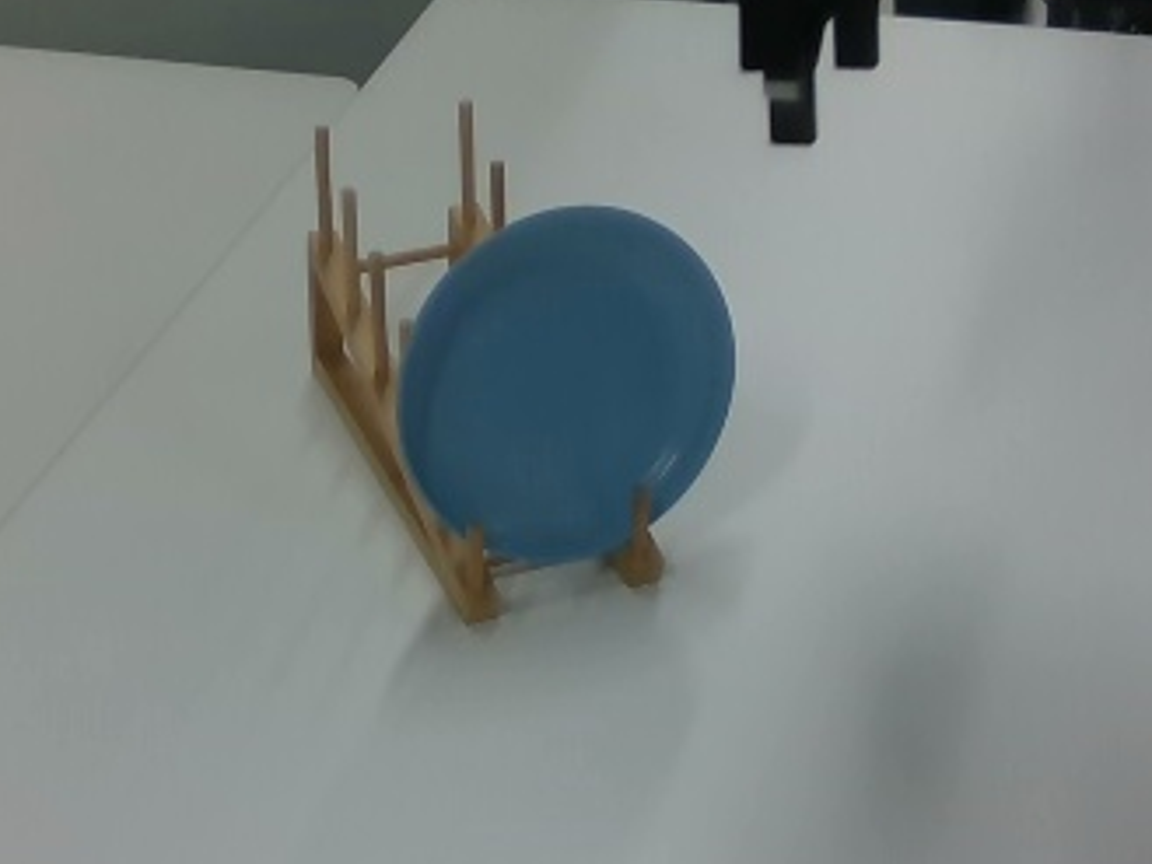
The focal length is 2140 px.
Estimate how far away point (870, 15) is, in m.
1.064
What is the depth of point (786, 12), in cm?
96.1
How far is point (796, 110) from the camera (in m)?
1.002
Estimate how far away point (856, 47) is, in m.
1.077
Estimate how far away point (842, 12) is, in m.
1.070
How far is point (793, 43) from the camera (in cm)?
96.6
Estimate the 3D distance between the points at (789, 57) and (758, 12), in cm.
2.5
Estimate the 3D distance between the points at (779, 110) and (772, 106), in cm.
0.4
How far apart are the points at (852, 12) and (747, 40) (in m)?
0.121
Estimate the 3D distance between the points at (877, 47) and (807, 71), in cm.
10.5
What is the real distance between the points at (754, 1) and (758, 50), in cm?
2.6
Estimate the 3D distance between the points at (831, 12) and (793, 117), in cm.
5.0
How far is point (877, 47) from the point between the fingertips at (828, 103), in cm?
4.6
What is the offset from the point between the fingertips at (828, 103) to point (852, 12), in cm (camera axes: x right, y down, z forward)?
1.5, -4.8, 1.3
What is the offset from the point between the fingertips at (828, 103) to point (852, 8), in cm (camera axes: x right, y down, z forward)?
1.5, -5.0, 1.2
